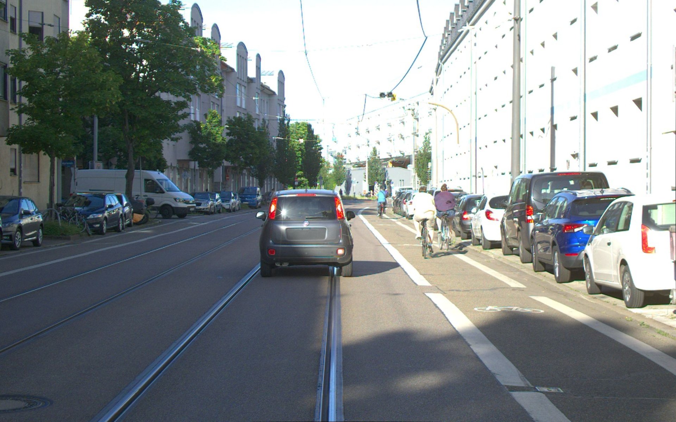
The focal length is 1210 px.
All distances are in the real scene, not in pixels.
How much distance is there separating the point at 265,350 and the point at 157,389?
88.0 inches

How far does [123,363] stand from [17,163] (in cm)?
3607

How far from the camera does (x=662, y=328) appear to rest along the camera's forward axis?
1374 centimetres

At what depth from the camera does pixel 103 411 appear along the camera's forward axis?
825cm

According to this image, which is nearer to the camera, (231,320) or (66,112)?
(231,320)

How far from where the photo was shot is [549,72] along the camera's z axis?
44.4 meters

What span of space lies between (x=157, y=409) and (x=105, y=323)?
17.6 feet

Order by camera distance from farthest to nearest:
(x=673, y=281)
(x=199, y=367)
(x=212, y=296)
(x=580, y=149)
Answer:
(x=580, y=149)
(x=212, y=296)
(x=673, y=281)
(x=199, y=367)

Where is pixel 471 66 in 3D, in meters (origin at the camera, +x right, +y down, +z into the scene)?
(8.31, -8.55, 73.81)

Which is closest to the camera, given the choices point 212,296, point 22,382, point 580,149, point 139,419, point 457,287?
point 139,419

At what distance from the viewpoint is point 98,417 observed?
8.00 meters

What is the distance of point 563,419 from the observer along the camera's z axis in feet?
26.4

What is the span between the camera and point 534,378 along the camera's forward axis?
982 centimetres

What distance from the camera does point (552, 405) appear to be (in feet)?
27.8

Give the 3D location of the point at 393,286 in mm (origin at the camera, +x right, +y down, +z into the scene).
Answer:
(892, 1238, 18809)

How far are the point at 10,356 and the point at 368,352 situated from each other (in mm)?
3361

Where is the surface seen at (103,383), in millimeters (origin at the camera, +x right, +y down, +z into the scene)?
(-1796, 1364, 9338)

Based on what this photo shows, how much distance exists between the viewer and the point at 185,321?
13.7 m

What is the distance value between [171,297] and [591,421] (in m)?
9.38

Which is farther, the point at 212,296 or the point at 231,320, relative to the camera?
the point at 212,296

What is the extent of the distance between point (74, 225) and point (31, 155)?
26.6ft

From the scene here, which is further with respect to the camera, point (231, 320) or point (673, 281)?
point (673, 281)

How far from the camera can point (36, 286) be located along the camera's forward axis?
18666mm
